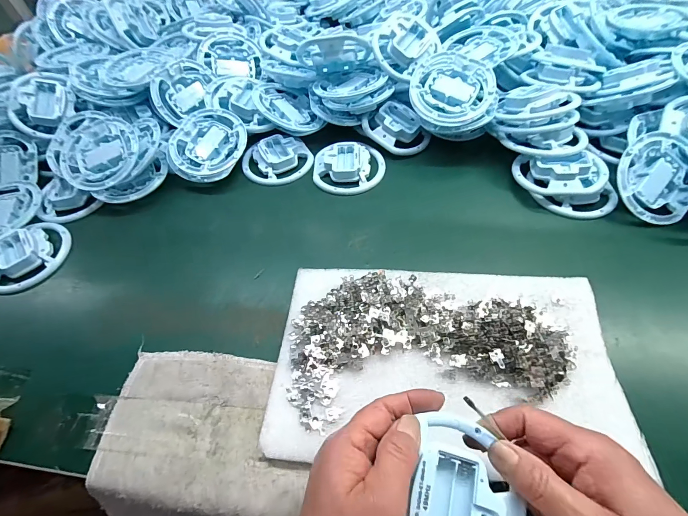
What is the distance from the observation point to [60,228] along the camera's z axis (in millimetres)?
463

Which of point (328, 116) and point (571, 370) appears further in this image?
point (328, 116)

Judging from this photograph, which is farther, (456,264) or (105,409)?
(456,264)

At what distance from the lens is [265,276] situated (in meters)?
0.394

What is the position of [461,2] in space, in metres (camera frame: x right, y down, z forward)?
(0.194, -0.423, 0.568)

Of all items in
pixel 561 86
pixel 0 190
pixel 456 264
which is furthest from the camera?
pixel 0 190

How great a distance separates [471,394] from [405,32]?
469 mm

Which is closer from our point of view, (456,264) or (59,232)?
(456,264)

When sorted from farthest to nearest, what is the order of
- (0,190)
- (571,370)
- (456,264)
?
(0,190) → (456,264) → (571,370)

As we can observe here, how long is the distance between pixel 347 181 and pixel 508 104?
23.7 cm

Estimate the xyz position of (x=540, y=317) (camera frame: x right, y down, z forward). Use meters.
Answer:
(0.195, 0.059, 0.339)

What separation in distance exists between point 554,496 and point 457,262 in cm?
25.4

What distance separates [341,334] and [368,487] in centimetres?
14.2

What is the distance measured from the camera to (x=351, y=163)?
1.537ft

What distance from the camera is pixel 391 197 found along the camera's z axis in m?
0.454

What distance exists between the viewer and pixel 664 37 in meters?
0.502

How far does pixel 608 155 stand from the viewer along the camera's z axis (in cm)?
46.4

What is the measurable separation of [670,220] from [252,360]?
506 millimetres

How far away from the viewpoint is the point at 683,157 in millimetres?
415

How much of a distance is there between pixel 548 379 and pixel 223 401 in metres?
0.288

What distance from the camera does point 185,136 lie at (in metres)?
0.491

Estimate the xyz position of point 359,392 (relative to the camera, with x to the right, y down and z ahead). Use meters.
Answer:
(0.014, 0.121, 0.307)

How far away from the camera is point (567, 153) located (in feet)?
1.419
